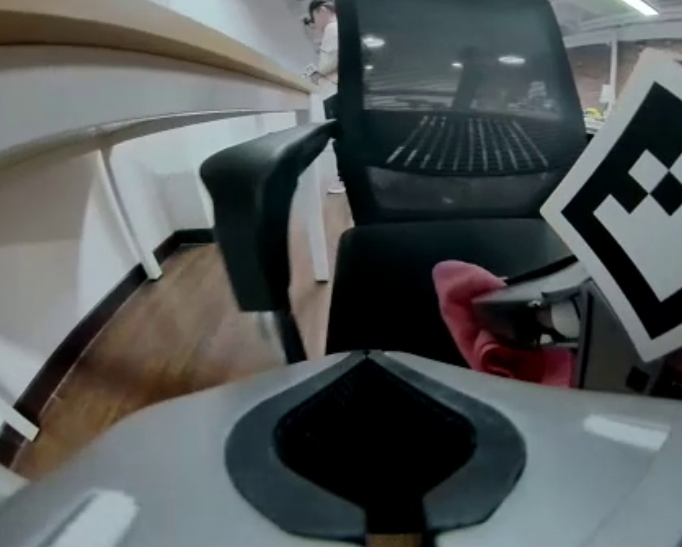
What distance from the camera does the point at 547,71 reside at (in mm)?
277

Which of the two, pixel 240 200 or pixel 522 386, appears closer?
pixel 522 386

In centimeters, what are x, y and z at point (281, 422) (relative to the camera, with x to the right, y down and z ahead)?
(-1.8, 4.4, 6.8)

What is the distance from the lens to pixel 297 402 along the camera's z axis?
7.7cm

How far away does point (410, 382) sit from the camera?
84 millimetres

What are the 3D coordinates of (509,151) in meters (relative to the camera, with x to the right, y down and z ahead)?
(0.313, -0.219, 0.359)

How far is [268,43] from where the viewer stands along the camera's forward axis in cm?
230.1

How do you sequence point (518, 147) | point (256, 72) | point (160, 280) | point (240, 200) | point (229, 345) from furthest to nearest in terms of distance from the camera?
point (160, 280) > point (229, 345) > point (518, 147) > point (256, 72) > point (240, 200)

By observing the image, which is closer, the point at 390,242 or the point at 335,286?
the point at 335,286

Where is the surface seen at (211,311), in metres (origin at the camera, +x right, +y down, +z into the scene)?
(-0.529, 0.163, 0.968)

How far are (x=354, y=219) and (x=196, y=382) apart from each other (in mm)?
700

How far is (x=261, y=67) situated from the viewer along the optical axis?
25.4cm

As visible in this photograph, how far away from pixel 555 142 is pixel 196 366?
1124 mm

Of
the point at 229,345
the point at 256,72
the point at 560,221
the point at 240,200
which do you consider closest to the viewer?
the point at 560,221

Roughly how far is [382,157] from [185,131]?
123.3cm

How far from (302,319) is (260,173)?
85.1 centimetres

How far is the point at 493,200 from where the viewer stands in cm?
43.6

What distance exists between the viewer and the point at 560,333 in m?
0.091

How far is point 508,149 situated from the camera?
359 mm

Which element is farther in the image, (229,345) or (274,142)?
(229,345)

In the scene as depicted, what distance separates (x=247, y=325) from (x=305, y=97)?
0.797m

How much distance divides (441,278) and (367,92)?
0.332 meters

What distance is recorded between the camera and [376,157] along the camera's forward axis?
380 mm
